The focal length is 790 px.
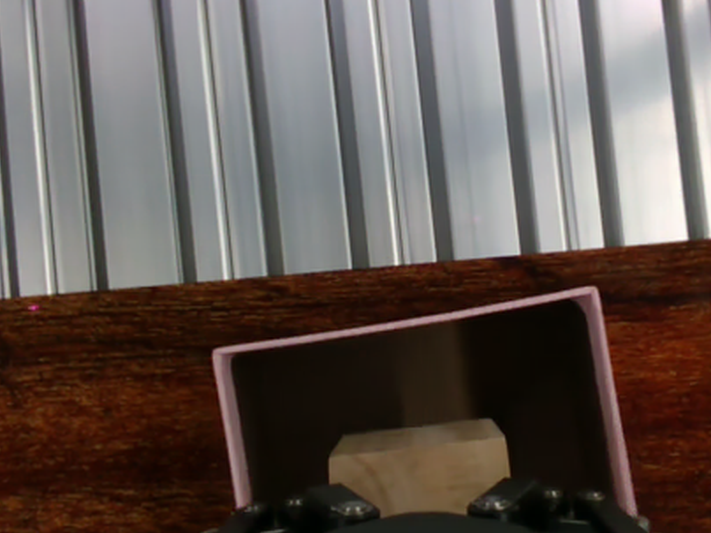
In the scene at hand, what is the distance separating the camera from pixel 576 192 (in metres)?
0.373

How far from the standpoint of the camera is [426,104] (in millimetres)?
380

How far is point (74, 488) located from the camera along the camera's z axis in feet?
1.228

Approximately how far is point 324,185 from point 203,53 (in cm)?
8.5

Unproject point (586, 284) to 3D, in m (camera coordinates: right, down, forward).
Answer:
(0.109, 0.008, 0.368)

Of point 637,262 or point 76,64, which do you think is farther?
point 76,64

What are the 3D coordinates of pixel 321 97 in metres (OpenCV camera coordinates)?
(-0.016, -0.080, 0.383)

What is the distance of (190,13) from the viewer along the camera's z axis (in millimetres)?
390

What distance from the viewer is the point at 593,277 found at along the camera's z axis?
36.8cm

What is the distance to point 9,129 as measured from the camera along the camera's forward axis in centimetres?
39.1

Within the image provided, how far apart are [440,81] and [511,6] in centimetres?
5.0

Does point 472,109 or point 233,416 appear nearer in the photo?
point 233,416

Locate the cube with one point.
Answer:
(421, 465)

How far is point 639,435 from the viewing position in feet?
1.184

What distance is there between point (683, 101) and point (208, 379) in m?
0.261

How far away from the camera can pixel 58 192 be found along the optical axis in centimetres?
38.7

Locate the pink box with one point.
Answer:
(421, 400)

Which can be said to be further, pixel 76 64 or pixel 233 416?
pixel 76 64

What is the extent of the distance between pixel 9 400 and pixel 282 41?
0.684 ft
